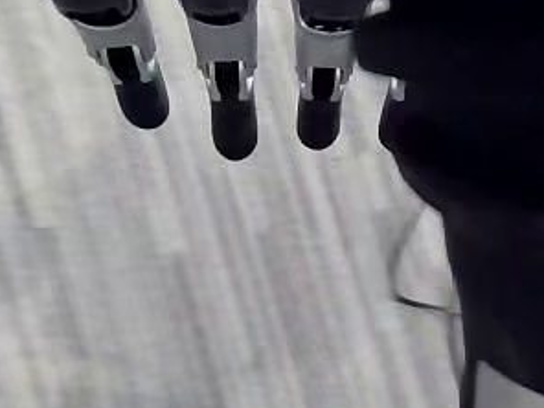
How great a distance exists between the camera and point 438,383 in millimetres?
740

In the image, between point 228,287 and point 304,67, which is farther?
point 228,287

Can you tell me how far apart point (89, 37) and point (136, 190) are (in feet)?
1.58

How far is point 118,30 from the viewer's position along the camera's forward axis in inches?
5.20

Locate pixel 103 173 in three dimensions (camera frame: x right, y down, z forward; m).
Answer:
(-0.175, -0.030, 0.594)

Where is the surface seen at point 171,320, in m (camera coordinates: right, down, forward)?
(-0.107, 0.128, 0.605)

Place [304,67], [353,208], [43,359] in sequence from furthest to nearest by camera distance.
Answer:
[353,208] → [43,359] → [304,67]

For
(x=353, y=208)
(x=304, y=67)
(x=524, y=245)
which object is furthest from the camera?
(x=353, y=208)

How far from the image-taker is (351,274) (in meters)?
0.71

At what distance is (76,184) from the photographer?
58.0 centimetres

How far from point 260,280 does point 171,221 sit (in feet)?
0.41

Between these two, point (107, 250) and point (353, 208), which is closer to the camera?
point (107, 250)

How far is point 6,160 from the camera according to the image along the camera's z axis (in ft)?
1.82

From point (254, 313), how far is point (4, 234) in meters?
0.27

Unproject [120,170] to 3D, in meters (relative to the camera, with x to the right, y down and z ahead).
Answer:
(-0.160, -0.034, 0.601)

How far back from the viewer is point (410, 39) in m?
0.06

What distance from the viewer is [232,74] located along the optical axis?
168 mm

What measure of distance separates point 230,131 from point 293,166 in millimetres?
496

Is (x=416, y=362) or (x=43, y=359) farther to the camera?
(x=416, y=362)

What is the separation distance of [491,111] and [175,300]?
576mm

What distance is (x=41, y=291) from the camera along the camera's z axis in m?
0.55

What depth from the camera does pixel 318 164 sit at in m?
0.71

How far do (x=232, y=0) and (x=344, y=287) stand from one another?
61.2cm
